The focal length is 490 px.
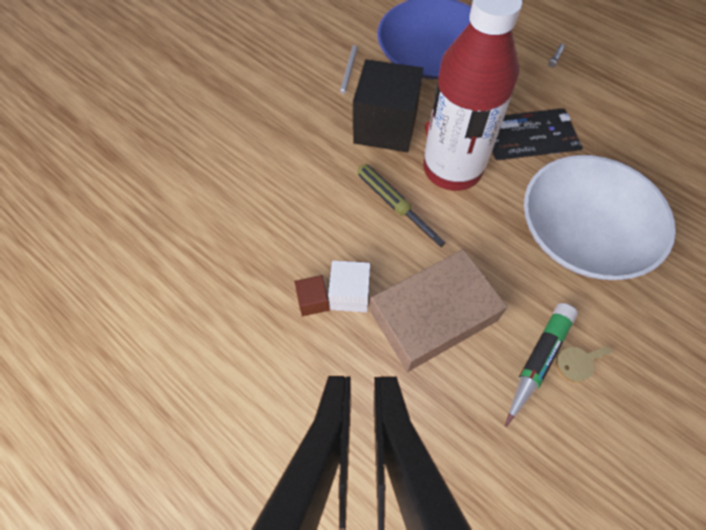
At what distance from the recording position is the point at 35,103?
0.505 metres

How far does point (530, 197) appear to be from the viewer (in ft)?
1.362

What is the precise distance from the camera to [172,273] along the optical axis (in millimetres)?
415

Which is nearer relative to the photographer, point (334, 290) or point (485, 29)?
point (485, 29)

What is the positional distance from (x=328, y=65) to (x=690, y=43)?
39.1 centimetres

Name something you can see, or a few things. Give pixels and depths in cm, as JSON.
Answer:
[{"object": "bottle", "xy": [472, 96], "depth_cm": 35.0}, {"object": "key", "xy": [578, 362], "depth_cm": 37.2}, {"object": "marker", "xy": [542, 357], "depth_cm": 36.2}, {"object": "block", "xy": [349, 286], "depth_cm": 37.5}, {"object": "box", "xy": [436, 309], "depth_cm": 36.4}, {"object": "screwdriver", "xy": [395, 200], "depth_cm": 42.9}]

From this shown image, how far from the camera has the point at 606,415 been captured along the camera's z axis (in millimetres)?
358

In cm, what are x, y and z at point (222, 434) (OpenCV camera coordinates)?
(-9.4, 12.2, 35.6)

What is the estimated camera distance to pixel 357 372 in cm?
37.5

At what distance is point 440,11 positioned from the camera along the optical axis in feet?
1.761

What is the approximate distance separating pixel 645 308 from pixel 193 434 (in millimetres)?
362

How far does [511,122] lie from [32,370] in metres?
0.470

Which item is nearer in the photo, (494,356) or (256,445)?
(256,445)

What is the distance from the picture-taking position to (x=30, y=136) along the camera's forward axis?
48.5cm

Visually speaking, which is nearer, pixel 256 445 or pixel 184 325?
pixel 256 445

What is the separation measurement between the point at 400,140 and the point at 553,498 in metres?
0.313

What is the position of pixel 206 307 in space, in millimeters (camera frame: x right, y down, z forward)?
(-118, 34, 400)

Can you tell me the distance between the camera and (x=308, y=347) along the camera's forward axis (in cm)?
38.4
